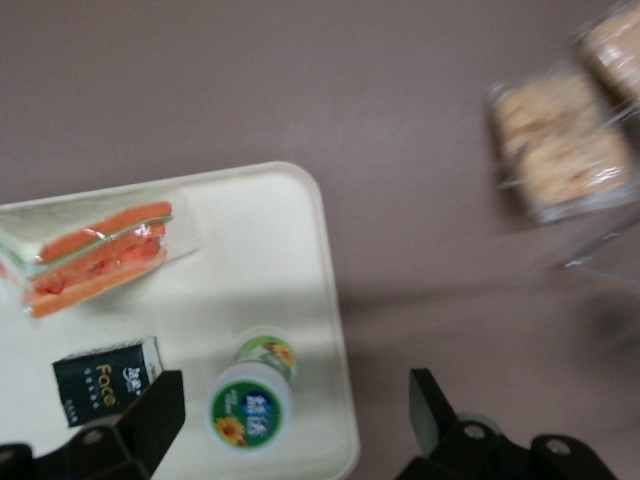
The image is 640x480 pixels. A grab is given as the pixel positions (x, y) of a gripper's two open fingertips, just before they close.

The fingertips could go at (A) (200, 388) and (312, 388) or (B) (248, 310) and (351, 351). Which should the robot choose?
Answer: A

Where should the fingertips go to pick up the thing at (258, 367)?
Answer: [[204, 372], [305, 413]]

